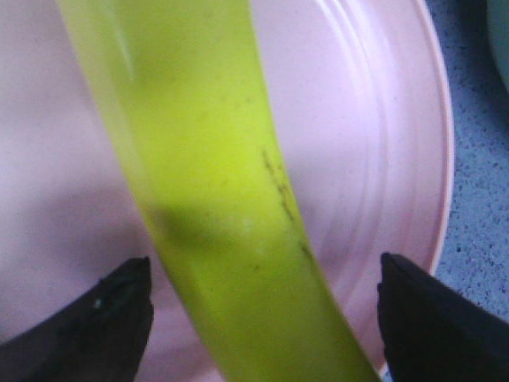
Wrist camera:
Prompt: How much should the hand move in the plane at right angles to the fingers to point right at the banana at pixel <169, 56>? A rough figure will do.
Response: Left 2 cm, then up 6 cm.

Prompt: Exercise: find the lateral displacement from the fingertips to the plate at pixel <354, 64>. A rough figure will do.
Response: Right 3 cm.

Prompt: After a 10 cm push forward along its pointing axis, is the end effector still shy of the plate?
Response: No.

